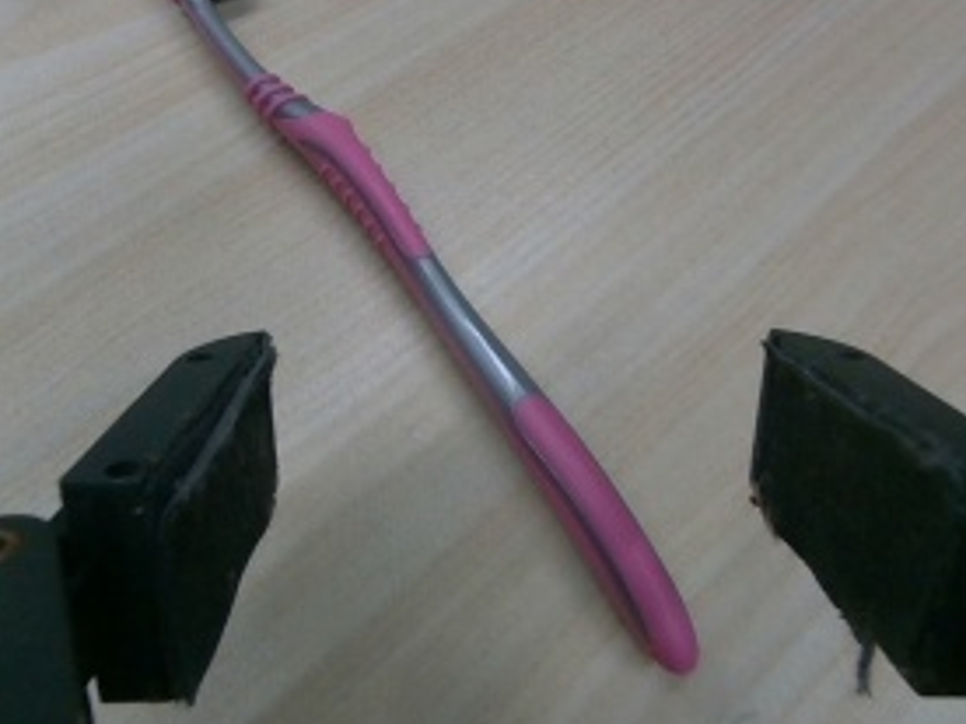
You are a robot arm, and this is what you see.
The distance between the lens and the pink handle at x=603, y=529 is 12.2 cm.
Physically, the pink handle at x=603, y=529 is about 5.0 cm in length.
